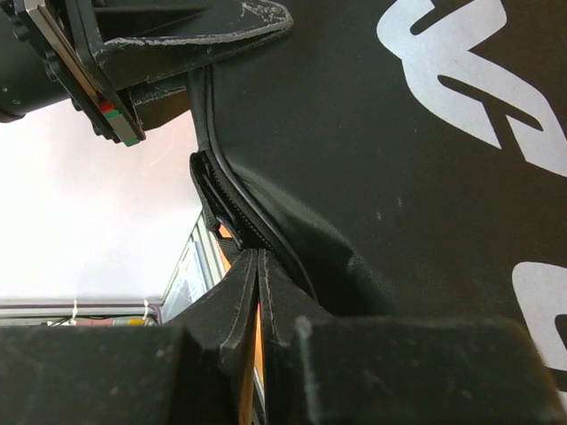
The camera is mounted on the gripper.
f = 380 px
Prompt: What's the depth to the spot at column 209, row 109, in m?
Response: The depth is 0.150m.

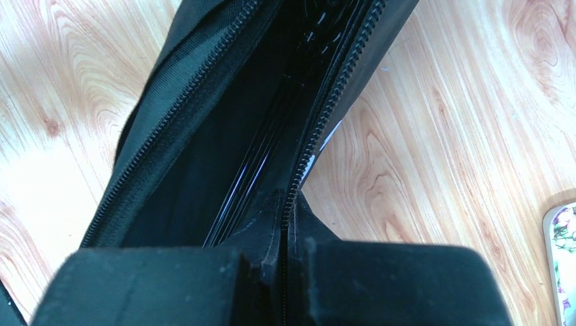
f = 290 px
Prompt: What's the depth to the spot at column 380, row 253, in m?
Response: The depth is 0.034m.

